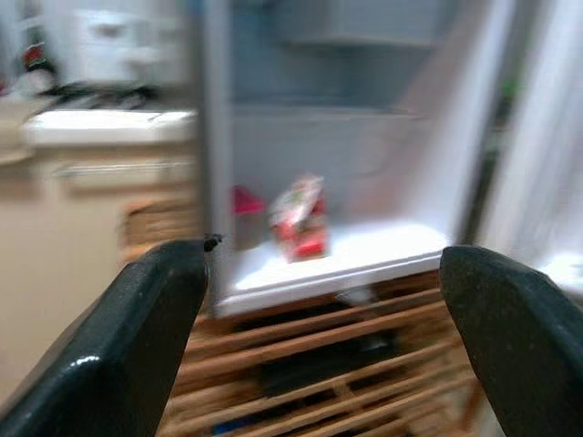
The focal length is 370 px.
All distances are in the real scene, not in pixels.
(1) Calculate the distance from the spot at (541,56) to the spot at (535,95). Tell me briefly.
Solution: They're about 0.042 meters apart.
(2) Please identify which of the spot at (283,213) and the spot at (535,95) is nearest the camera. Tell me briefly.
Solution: I'd say the spot at (535,95).
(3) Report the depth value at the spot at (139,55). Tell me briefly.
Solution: About 0.929 meters.
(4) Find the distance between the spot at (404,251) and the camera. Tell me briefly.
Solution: I'd say 0.575 meters.
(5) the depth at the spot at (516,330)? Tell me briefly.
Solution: Roughly 0.070 meters.
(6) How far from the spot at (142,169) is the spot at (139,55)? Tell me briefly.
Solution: My estimate is 0.350 meters.
